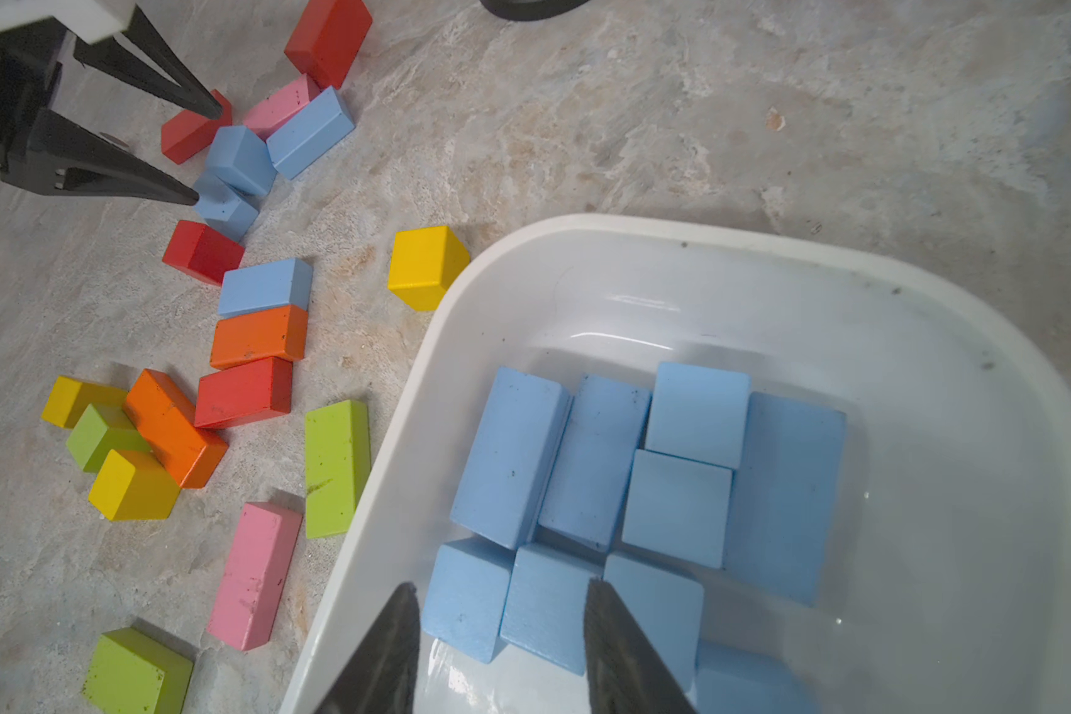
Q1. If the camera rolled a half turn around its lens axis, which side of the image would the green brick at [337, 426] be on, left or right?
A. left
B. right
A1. B

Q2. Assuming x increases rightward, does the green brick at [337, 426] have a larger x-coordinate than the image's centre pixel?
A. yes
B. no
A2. B

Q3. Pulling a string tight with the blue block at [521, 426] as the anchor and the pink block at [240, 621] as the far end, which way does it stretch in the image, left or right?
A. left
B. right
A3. A

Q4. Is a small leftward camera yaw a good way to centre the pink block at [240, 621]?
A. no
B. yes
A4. B

